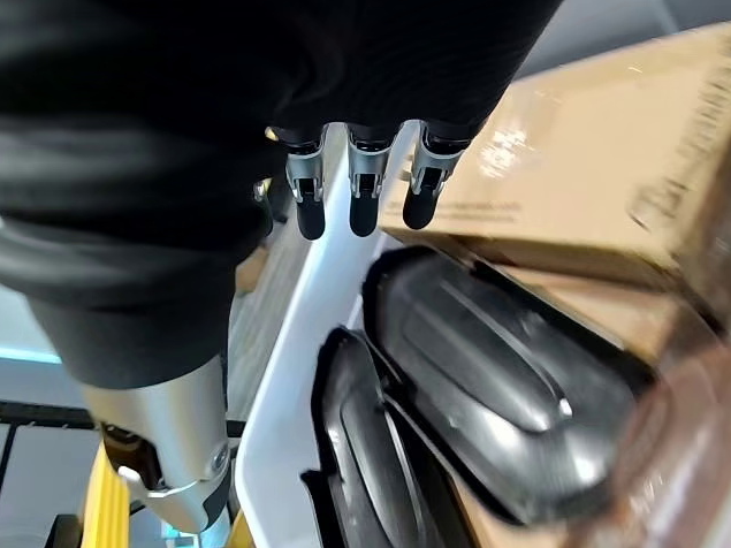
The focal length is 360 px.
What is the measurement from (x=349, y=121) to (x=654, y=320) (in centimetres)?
24.3

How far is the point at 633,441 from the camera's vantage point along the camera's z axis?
0.718 ft

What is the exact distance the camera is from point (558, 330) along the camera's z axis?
0.871 feet

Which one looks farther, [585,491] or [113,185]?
[585,491]

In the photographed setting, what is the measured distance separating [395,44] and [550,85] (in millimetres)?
282

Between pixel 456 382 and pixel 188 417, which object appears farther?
pixel 456 382

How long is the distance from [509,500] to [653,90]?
0.279 meters

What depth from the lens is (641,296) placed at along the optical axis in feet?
0.791

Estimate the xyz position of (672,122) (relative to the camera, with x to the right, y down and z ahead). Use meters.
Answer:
(0.173, -0.085, 0.217)

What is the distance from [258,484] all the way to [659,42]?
512 mm

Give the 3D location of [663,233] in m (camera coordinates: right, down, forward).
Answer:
(0.160, -0.022, 0.204)

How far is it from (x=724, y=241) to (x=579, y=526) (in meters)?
0.191

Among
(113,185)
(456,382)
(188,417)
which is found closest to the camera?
(113,185)

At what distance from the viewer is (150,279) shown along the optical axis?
2.13 inches

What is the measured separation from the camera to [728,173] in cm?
19.9

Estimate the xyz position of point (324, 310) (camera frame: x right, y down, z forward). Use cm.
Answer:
(-5.4, 4.7, 46.7)

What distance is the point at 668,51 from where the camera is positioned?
0.229m

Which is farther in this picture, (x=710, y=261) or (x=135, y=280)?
(x=710, y=261)

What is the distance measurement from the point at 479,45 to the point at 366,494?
36.6cm

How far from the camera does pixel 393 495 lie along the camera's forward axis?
1.034 ft

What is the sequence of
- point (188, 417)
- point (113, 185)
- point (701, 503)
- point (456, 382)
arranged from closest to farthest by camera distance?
point (113, 185), point (188, 417), point (701, 503), point (456, 382)

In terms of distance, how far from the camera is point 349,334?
1.394 ft

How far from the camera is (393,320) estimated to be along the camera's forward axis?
0.390 meters
